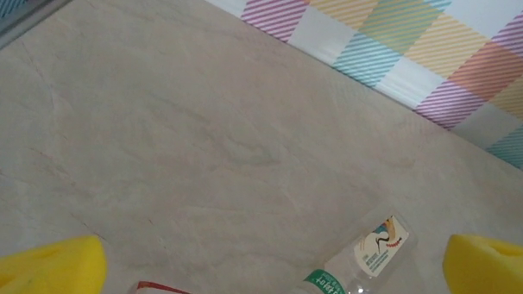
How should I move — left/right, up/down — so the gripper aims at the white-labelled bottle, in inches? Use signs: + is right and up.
+3.0, -7.2
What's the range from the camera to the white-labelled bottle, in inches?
12.0
